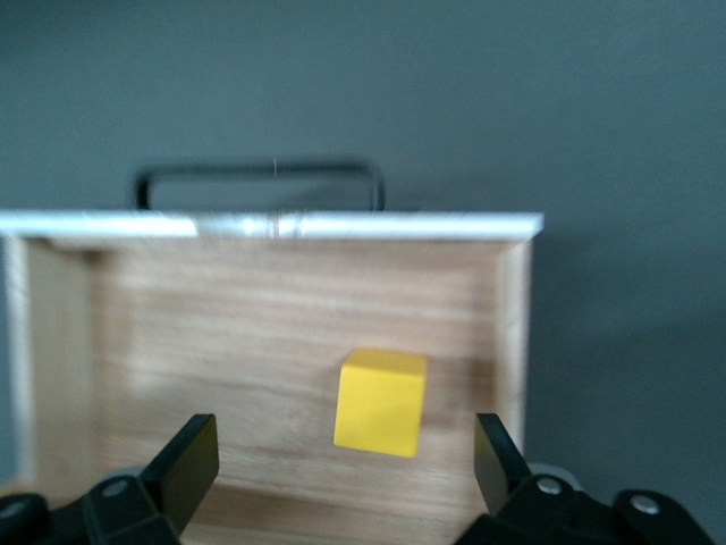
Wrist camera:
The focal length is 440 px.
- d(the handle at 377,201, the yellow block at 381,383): 18.1 cm
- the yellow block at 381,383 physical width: 5.1 cm
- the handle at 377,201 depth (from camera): 39.2 cm
